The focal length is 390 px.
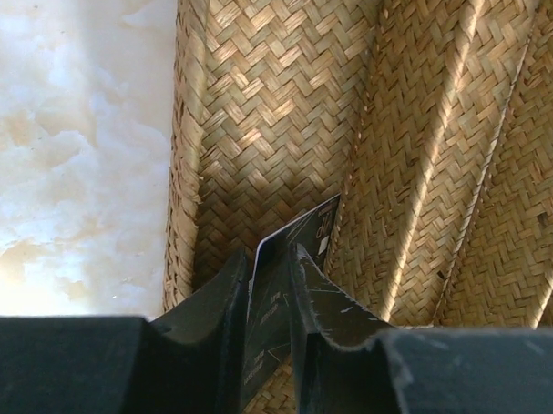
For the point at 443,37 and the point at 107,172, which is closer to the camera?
the point at 443,37

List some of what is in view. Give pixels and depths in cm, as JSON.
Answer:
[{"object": "woven tray", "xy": [461, 121], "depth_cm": 20.7}]

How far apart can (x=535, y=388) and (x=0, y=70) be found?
0.593 feet

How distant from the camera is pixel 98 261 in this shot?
184 mm

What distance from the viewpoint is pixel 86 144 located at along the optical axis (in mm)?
163

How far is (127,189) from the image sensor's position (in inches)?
6.87

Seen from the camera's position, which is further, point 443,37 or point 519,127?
point 519,127

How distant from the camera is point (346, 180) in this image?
0.195 meters

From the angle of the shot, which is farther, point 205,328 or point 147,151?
point 147,151

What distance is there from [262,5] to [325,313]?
12.9 cm

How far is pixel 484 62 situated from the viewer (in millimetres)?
197

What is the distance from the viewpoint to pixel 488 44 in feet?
0.635

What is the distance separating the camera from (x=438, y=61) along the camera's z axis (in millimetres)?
133

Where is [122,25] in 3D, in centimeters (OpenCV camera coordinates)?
(-5.9, -7.0, 14.9)

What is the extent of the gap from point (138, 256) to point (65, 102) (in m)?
0.076

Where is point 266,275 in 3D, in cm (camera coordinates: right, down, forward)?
(-0.4, 2.7, 15.7)

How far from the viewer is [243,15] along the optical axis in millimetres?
158

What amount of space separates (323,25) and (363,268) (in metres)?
0.108
